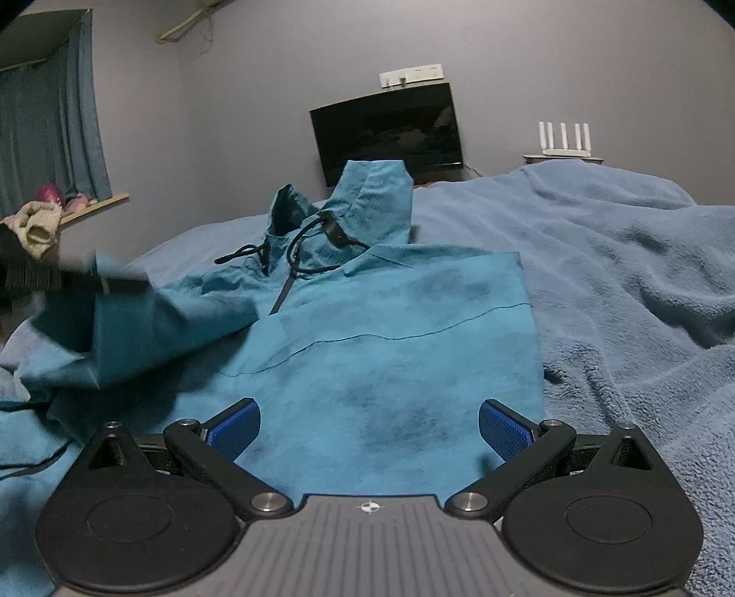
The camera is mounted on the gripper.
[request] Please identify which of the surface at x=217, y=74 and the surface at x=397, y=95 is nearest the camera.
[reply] surface at x=397, y=95
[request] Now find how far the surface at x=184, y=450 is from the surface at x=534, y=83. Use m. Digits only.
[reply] 1.99
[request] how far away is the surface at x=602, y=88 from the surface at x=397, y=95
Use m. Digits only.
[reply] 1.13
